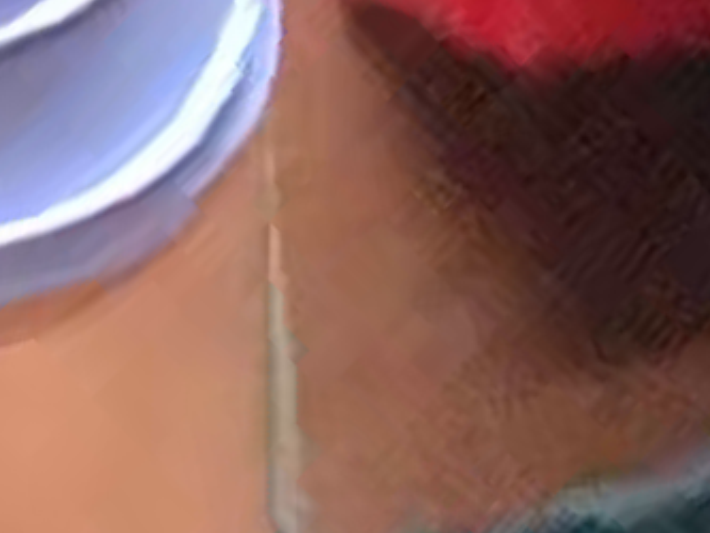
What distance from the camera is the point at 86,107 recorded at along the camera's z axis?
0.591 feet

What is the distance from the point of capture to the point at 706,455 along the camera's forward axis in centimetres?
67.7

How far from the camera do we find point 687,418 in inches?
27.08

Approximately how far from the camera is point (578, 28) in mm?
587

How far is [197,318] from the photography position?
216 millimetres

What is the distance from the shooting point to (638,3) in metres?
0.565

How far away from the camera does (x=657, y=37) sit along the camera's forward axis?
56.6 centimetres

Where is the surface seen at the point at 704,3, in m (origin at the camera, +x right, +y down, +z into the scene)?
(0.124, -0.094, 0.544)

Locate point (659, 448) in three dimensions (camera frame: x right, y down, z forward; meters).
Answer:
(0.139, 0.083, 0.699)

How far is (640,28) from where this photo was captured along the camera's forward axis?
1.871 ft

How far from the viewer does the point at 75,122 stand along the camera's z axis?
0.180 metres
